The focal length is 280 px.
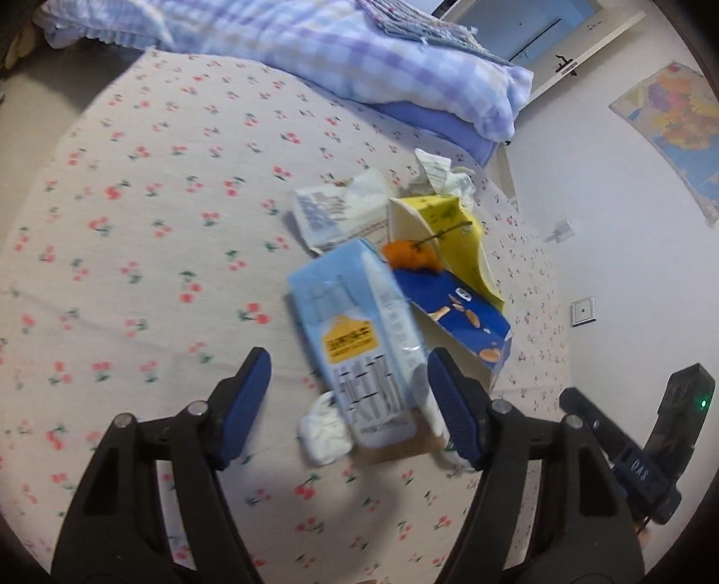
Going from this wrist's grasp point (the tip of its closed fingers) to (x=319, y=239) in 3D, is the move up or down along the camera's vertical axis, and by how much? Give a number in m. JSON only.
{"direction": "up", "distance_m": 0.064}

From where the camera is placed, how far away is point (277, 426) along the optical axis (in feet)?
0.443

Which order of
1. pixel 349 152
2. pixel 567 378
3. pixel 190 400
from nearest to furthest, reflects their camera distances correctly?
pixel 190 400 < pixel 349 152 < pixel 567 378

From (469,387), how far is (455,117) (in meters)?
0.338

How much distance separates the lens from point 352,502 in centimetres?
13.4

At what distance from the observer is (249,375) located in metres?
0.091

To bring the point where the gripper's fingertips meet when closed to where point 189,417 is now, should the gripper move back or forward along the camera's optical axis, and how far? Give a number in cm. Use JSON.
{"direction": "back", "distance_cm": 6.5}

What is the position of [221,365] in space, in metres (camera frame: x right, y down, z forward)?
(-0.068, 0.044, 0.133)

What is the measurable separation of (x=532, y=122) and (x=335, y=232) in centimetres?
215.0

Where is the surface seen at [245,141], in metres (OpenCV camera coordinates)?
(-0.083, -0.113, 0.191)

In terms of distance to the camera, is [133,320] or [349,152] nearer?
[133,320]

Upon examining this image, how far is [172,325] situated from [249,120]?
0.180 metres

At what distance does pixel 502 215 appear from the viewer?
36.6 cm

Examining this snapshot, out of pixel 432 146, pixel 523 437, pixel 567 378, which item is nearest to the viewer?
pixel 523 437

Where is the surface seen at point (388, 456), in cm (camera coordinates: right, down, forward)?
(2.0, 9.0, 12.3)

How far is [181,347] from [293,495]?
10.4 cm

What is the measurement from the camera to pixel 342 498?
0.133 meters

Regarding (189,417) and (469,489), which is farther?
(469,489)

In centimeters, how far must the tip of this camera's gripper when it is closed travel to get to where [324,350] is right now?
1.6

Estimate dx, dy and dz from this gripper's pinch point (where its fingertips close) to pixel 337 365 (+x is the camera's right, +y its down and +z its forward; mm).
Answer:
(-5, 7, 5)

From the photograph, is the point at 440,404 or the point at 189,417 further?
the point at 440,404

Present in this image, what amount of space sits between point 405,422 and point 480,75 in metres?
0.341

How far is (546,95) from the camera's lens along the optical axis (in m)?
1.334

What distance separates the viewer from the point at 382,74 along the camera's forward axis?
233 mm

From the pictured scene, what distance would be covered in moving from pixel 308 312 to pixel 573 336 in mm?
857

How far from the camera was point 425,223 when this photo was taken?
0.634 feet

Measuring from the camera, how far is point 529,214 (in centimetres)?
111.9
